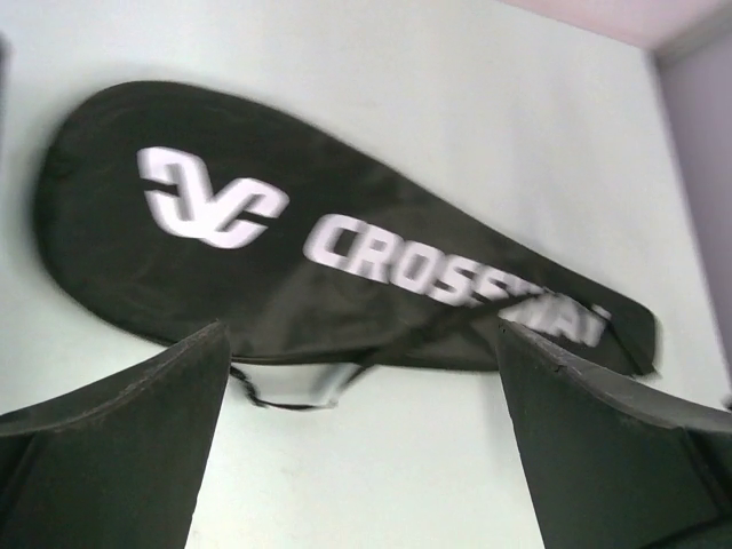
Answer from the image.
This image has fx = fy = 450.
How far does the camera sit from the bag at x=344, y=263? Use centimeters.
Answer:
roughly 40.3 cm
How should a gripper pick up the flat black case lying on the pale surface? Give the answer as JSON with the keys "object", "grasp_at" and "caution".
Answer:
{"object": "black case", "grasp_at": "the narrow end or a fold of the fabric", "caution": "keep the loose strap from snagging on the gripper"}
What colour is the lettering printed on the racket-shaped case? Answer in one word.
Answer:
White
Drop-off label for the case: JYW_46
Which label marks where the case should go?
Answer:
The case should go to the spot labelled JYW_46.
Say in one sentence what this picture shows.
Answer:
A black racket-shaped case with white printing and a thin strap lies on a pale surface, with two dark gripper fingers in the foreground.
